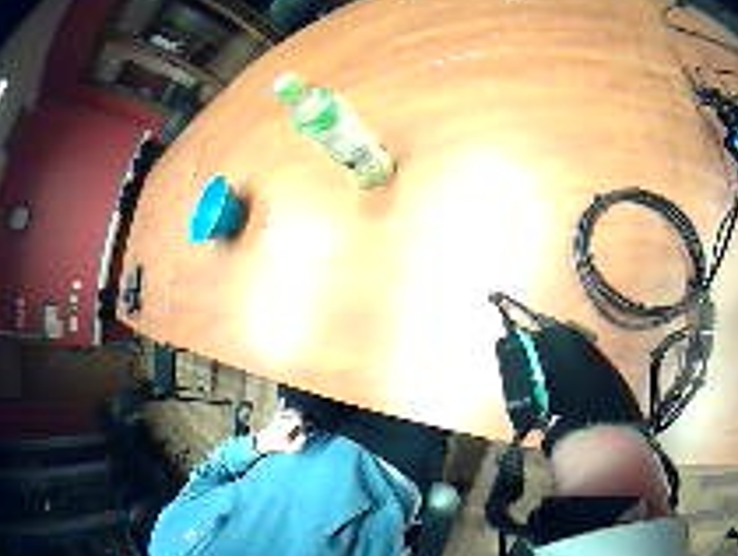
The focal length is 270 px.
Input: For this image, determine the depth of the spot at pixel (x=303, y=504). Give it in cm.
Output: Approx. 38.5 cm
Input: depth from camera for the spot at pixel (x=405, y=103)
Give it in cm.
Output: Approx. 42.3 cm
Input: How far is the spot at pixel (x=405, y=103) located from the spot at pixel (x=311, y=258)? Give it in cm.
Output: Approx. 32.2 cm
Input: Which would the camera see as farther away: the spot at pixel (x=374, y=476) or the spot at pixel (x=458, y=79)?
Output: The spot at pixel (x=374, y=476)
